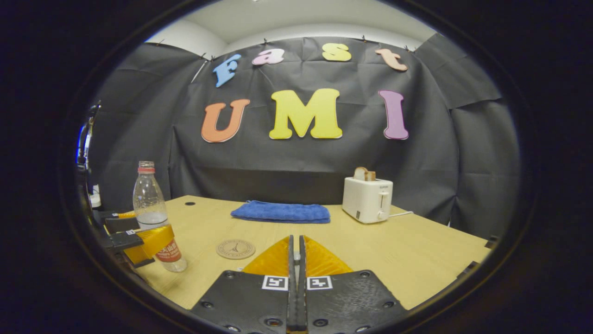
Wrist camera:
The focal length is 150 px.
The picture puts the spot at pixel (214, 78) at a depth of 31.9 inches.
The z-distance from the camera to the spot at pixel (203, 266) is 8.2 inches.
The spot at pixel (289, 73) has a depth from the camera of 29.9 inches.
